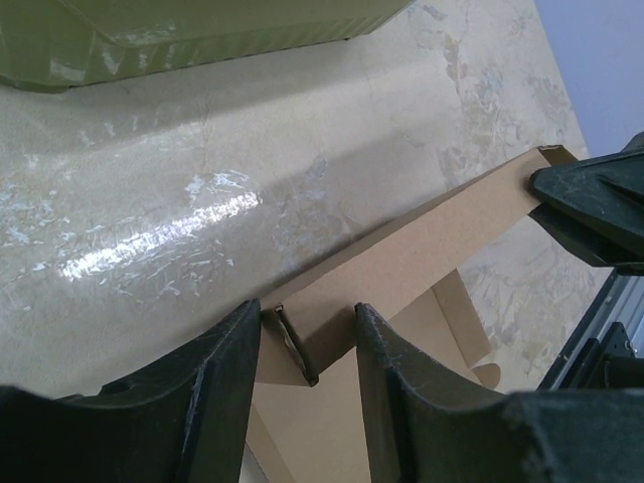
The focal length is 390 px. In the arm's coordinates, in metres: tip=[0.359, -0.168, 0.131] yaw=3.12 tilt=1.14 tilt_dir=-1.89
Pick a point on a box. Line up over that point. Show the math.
Box: at (305, 430)
Going straight down, the gripper lands at: (306, 309)
Error right in the picture ≈ 0.074 m
Error up in the picture ≈ -0.077 m
Picture right, in the arm's axes = (cos(yaw), sin(yaw)) = (cos(3.12), sin(3.12)) = (-1.000, 0.022)
Picture up, in the arm's axes = (-sin(yaw), cos(yaw)) = (-0.022, -1.000)
Move = error right · picture right + error up · picture up = 0.074 · (-1.000, 0.022) + (-0.077) · (-0.022, -1.000) = (-0.072, 0.079) m
Target = tip + move = (0.359, -0.168) + (-0.072, 0.079) = (0.287, -0.089) m
Distance to move = √((-0.072)² + 0.079²) = 0.107 m
Lined up before the move (within 0.02 m)? 0.107 ≥ 0.02, so no
